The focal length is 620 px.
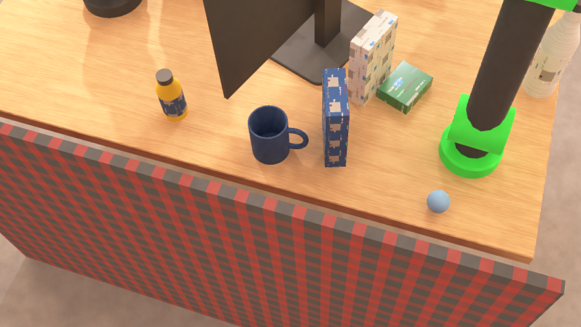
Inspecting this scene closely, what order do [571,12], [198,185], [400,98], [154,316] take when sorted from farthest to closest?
[154,316], [400,98], [571,12], [198,185]

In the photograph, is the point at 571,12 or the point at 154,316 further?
the point at 154,316

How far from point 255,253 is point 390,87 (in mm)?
402

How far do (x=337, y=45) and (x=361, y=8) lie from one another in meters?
0.112

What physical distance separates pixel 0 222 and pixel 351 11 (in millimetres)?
974

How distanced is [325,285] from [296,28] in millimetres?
482

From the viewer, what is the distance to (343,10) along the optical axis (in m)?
1.314

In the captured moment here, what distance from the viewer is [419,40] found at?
4.190 feet

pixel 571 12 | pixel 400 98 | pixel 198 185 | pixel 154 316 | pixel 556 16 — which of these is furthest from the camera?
pixel 154 316

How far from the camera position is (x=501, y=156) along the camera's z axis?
1095mm

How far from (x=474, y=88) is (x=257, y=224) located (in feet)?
1.311

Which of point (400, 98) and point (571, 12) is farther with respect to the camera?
point (400, 98)

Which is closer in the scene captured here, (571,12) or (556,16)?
(571,12)

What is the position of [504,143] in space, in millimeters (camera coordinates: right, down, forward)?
(348, -32, 1013)

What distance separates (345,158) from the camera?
110.9 centimetres

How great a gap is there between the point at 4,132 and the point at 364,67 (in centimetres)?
61.5

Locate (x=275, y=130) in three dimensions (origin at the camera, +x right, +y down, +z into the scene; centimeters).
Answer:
(-2.9, -6.1, 116.5)

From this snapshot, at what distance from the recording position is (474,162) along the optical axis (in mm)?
1089

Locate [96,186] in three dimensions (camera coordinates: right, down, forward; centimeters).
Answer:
(-33.7, 4.0, 108.1)

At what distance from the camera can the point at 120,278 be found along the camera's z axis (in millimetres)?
1600

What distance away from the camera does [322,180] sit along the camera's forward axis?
3.683 feet

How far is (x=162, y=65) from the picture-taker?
1271 millimetres

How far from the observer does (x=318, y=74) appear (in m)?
1.230
